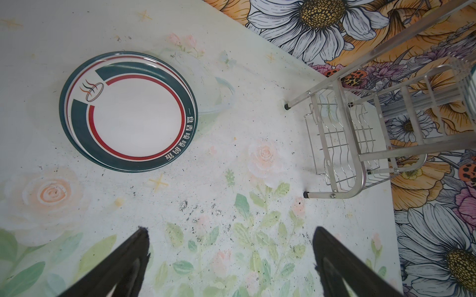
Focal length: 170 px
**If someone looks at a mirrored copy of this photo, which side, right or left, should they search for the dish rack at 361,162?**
left

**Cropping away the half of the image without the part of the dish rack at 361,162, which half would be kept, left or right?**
right

